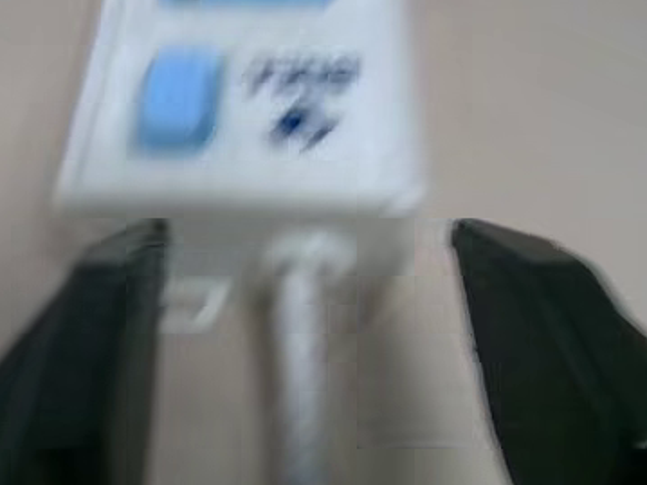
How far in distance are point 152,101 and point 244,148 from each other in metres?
0.02

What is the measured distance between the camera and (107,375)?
67mm

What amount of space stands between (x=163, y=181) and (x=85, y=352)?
60mm

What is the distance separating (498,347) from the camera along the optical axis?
93mm

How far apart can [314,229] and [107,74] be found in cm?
5.2

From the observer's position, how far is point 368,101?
0.437 ft

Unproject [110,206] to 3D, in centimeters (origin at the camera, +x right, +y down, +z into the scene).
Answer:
(-3.8, -0.6, 12.3)

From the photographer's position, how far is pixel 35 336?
0.231 feet

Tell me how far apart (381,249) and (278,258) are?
0.062 ft

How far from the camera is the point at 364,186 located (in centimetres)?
12.3

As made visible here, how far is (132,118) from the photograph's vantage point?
130 mm

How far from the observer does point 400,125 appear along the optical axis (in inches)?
5.16

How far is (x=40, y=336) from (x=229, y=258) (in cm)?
6.6

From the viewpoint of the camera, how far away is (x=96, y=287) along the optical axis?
7.5cm

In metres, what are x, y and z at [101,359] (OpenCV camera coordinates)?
(-0.021, 0.011, 0.068)

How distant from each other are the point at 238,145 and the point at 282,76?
18 mm

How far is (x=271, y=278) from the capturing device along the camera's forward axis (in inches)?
5.41

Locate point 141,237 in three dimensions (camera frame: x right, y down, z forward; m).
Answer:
(-0.025, -0.001, 0.095)
